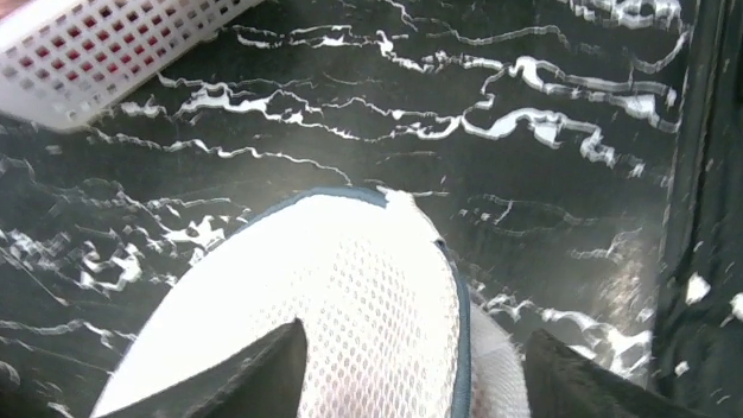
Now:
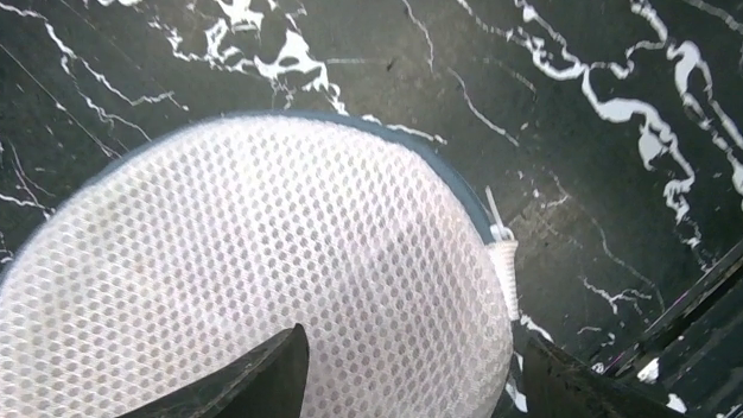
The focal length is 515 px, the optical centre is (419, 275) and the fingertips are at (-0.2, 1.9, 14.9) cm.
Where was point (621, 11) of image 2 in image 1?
[459, 72]
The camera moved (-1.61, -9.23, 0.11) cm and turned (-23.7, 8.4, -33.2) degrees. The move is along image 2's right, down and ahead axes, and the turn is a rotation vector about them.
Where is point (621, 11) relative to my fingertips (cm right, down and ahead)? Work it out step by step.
Same point in image 1: (459, 72)
Lens distortion: small
Without the rotation = (459, 72) rotated by (23.7, -8.4, 33.2) degrees = (591, -165)
Shift in y = -165 - 11 = -176 px
Pixels from centre = -165 - 275 = -440 px
Depth = (focal length * move down - pixels from centre * move ahead) / shift = (515 * (-9.23) - (-440) * 0.11) / (-176) = (-4753.45 - (-48.4)) / (-176) = -4705.05 / (-176) = 26.7 cm
Right of the camera ≈ 10.6 cm
Down from the camera ≈ -13.9 cm
Offset = (right, down, depth) - fingertips = (10.6, -13.9, 26.7) - (-0.2, 1.9, 14.9) = (10.8, -15.8, 11.8) cm
Between the fingers? no
